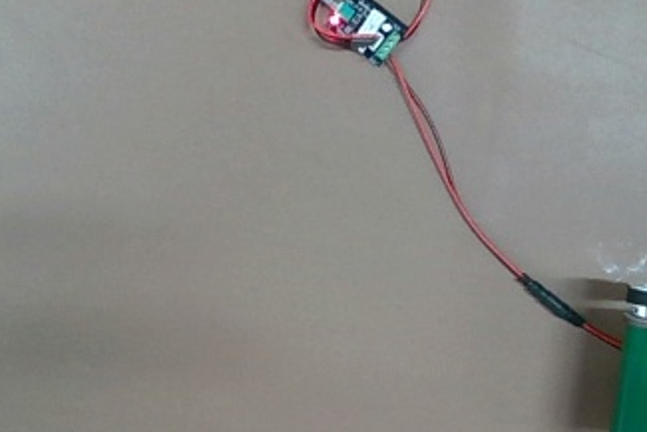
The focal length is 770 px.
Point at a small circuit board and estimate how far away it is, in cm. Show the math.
Position in the image: (361, 18)
Edges: (338, 4), (394, 49)
Size in the image = sqrt((394 - 338)^2 + (49 - 4)^2) = 72 px
Actual size ≈ 5.1 cm
Depth = focal length * actual size / size in the image = 770 * 5.1 / 72 = 54.5 cm
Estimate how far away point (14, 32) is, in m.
0.562
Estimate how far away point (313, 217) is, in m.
0.580
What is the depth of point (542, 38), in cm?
55.8
